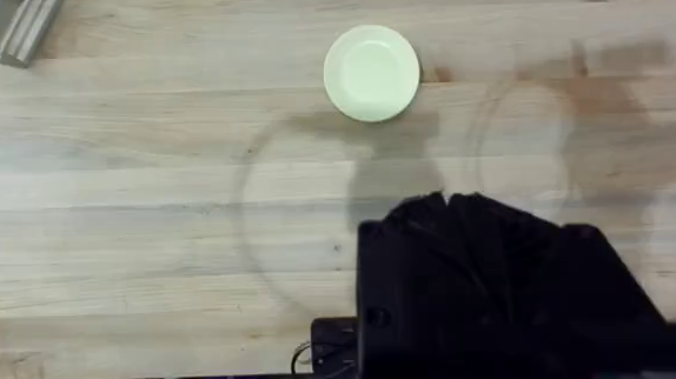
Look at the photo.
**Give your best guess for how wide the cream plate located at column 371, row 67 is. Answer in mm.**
approx. 115 millimetres

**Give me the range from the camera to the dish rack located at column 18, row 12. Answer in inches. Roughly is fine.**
approx. 20 inches

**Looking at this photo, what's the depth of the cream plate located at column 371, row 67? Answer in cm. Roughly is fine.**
approx. 52 centimetres

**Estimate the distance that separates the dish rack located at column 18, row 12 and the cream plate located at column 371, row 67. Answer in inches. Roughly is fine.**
approx. 17 inches

